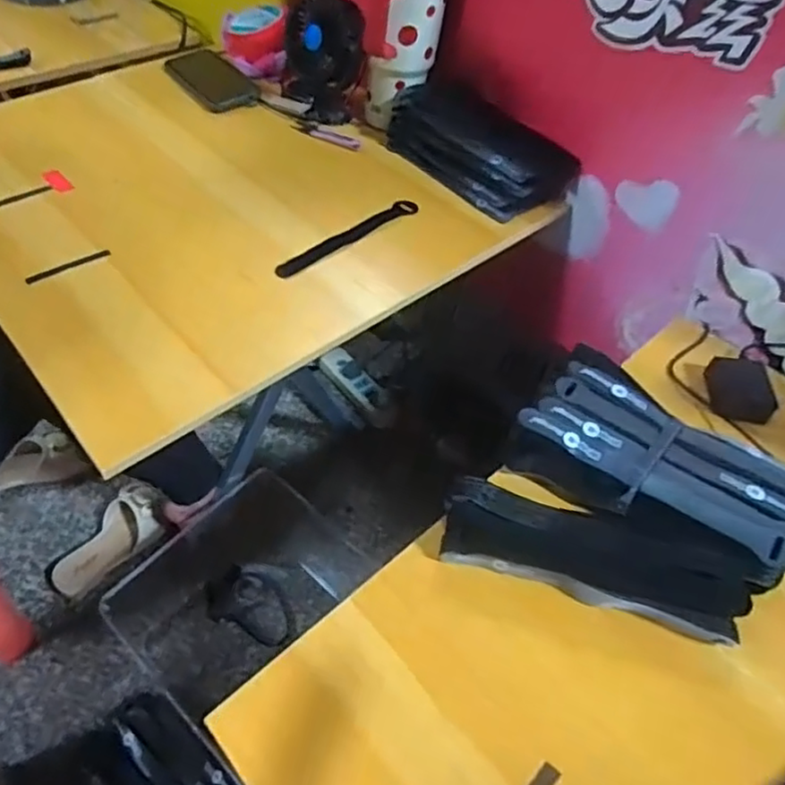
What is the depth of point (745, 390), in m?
0.55
